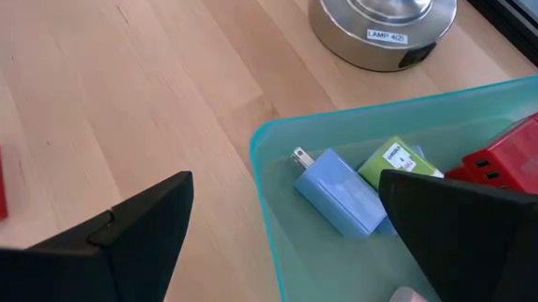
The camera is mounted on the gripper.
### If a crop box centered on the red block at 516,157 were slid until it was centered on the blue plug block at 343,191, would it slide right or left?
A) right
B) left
B)

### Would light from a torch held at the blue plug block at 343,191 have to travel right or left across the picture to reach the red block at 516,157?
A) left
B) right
B)

